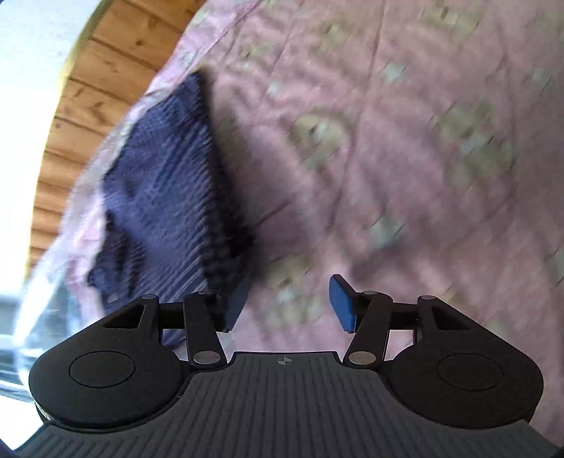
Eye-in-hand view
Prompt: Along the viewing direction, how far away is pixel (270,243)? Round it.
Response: approx. 19 cm

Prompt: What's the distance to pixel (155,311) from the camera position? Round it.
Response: approx. 8 cm

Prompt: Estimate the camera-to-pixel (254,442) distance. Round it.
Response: approx. 4 cm

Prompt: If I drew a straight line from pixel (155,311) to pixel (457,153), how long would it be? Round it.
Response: approx. 16 cm

